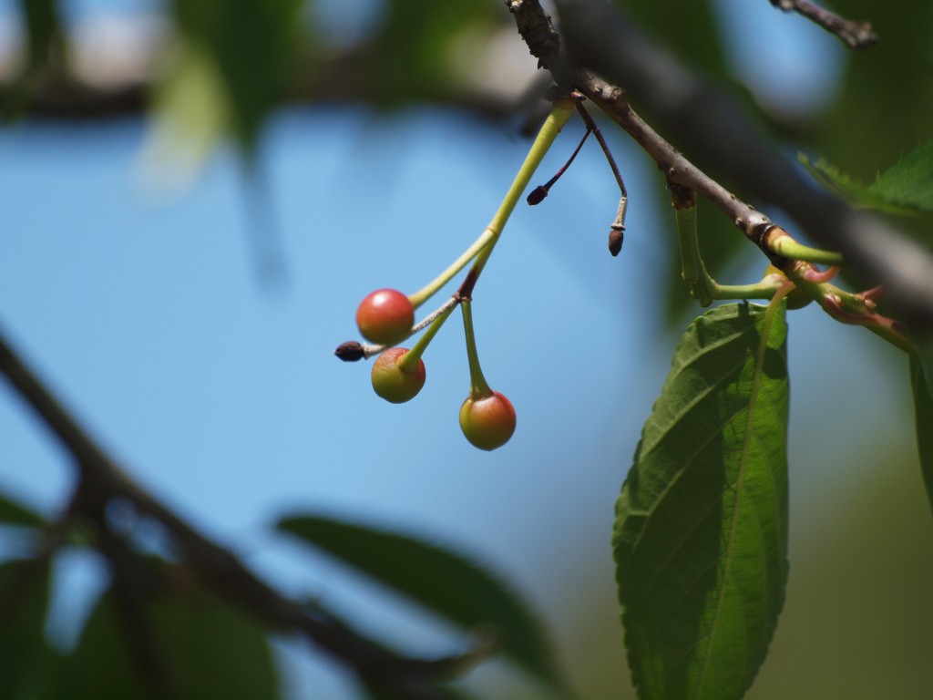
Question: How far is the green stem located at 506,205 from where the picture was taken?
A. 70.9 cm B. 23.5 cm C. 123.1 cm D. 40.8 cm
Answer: B

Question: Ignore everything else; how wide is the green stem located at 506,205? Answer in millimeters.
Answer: 2 mm.

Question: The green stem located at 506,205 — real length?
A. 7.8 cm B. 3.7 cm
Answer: B

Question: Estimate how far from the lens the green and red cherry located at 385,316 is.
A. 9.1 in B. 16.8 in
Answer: A

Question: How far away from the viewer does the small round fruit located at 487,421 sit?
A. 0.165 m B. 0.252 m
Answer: B

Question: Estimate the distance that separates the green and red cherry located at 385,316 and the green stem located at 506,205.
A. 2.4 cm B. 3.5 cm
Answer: A

